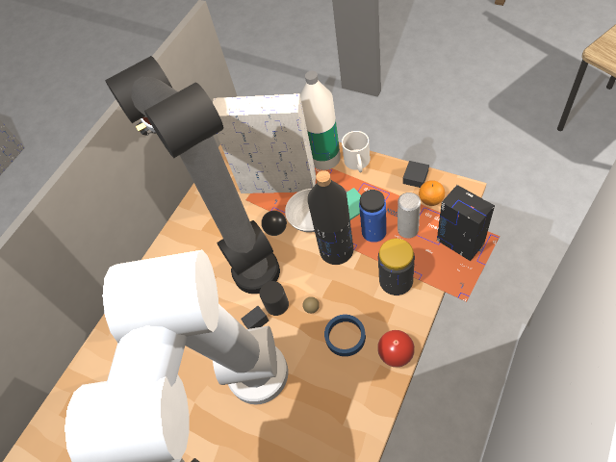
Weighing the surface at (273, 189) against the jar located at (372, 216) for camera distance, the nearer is the jar located at (372, 216).
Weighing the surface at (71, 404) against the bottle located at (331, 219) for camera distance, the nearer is the surface at (71, 404).
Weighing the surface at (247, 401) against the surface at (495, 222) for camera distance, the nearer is the surface at (247, 401).
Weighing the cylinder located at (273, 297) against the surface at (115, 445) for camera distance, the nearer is the surface at (115, 445).
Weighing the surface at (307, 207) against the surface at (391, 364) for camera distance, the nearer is the surface at (391, 364).
